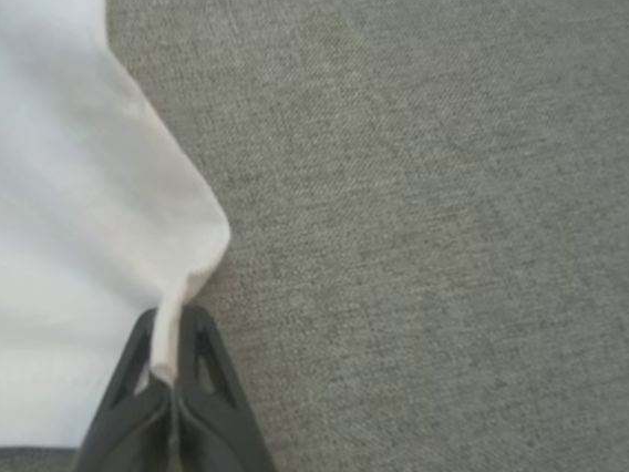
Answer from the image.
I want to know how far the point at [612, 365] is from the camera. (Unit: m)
The point at [612, 365] sits about 0.116 meters away.
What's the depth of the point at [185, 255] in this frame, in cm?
Estimated at 10.5 centimeters.
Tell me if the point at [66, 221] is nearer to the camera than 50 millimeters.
No
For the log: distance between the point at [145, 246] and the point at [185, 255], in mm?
Looks like 8 millimeters.
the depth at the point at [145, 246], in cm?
Roughly 10.4 centimeters.
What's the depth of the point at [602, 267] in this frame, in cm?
It's about 12.2 centimeters away.
